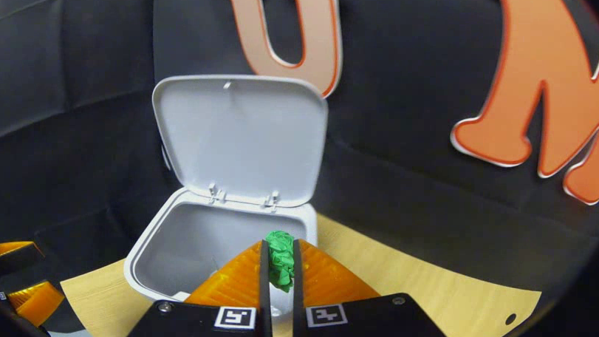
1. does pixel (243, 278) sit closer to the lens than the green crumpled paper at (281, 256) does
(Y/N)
Y
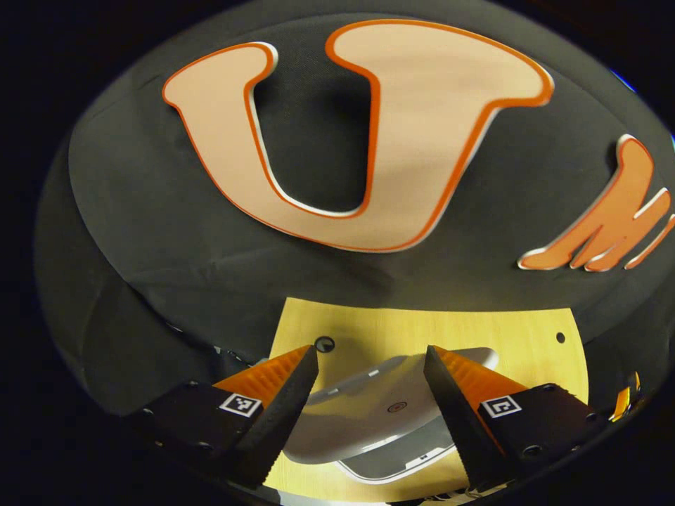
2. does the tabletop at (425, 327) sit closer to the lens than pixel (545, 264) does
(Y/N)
N
